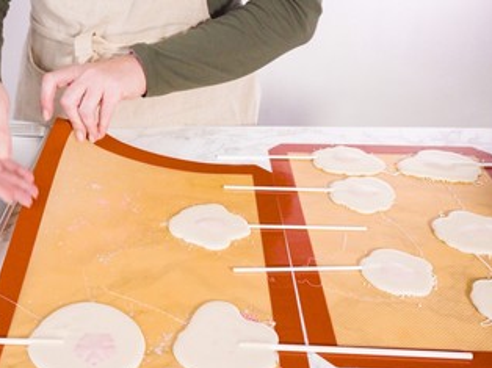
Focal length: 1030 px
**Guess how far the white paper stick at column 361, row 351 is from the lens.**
90.9 centimetres

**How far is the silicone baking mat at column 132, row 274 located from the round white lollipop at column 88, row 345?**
10.7 centimetres

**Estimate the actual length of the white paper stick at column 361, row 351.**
20.5 centimetres

